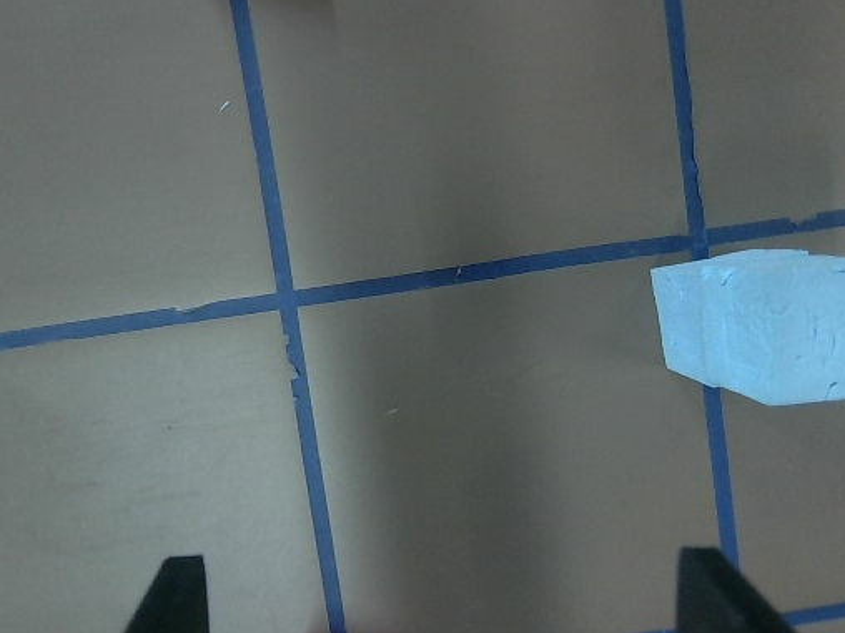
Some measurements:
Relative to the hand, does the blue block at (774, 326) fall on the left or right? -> right
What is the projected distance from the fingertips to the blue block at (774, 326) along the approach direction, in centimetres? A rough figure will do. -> 18
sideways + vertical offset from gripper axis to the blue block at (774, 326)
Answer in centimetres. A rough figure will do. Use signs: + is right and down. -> 16, -2
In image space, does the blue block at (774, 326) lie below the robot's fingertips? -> no
